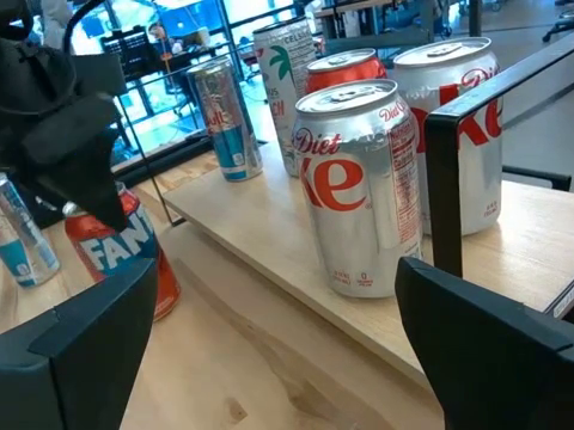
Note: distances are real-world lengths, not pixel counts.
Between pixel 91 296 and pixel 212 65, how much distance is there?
0.388m

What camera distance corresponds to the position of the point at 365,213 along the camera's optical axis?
0.220m

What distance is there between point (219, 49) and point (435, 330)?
3.688 m

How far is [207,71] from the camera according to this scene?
414 mm

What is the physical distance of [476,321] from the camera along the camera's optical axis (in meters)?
0.085

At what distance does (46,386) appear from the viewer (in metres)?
0.054

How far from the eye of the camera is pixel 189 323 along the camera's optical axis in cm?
34.2

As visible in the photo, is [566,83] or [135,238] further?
[566,83]

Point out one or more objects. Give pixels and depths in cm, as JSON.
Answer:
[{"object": "slim Red Bull can", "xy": [224, 120], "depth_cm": 43.7}]

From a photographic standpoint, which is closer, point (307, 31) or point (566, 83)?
point (307, 31)

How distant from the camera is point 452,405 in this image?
95mm

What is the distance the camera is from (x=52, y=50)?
0.256 meters

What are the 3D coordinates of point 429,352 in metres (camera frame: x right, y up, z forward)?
(0.036, -0.035, 0.103)

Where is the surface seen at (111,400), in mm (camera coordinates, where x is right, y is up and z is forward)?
(-35, -38, 76)

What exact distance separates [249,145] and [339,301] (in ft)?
0.839

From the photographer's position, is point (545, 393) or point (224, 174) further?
point (224, 174)

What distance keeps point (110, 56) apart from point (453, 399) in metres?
0.326

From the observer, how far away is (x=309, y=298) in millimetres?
278
